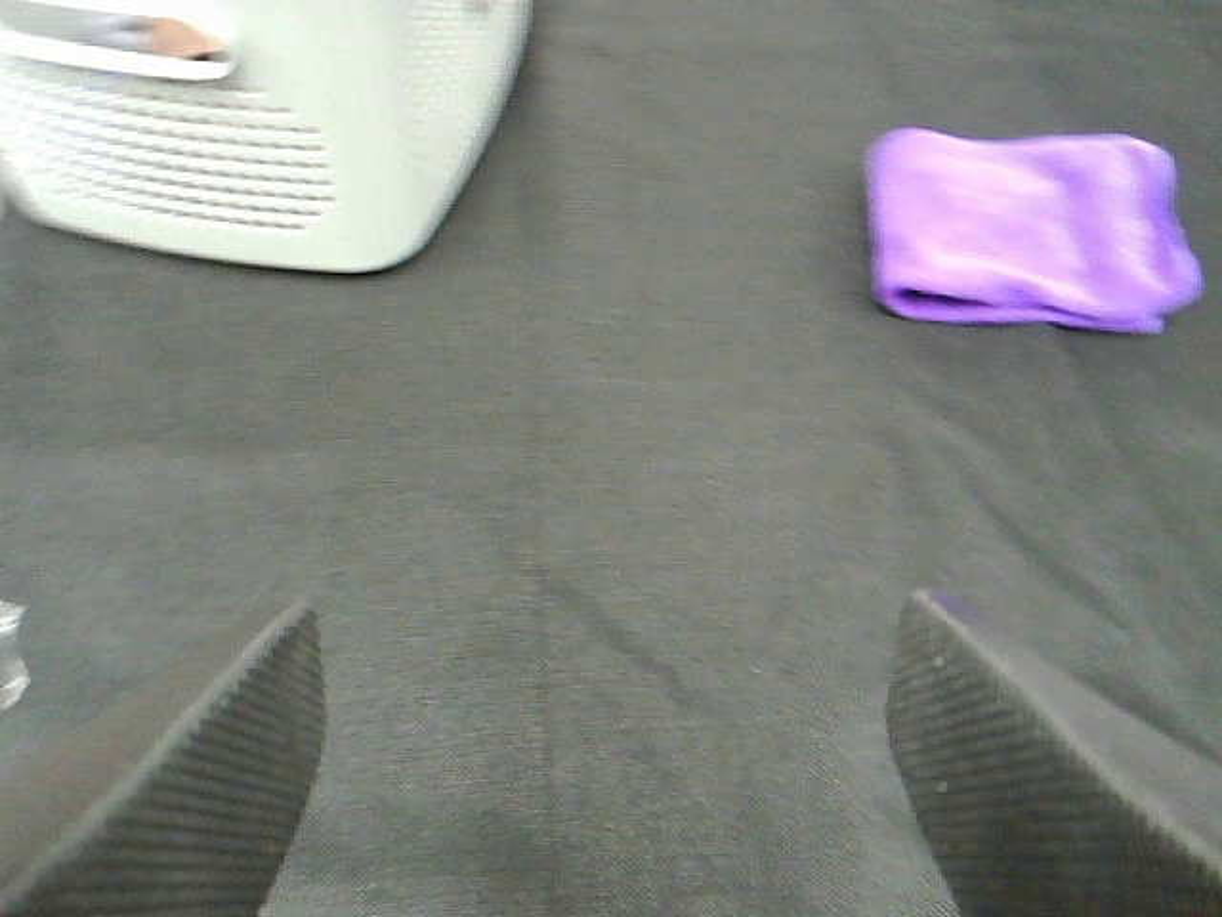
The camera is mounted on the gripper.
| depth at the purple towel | 54.6 cm |
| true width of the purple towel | 17.4 cm |
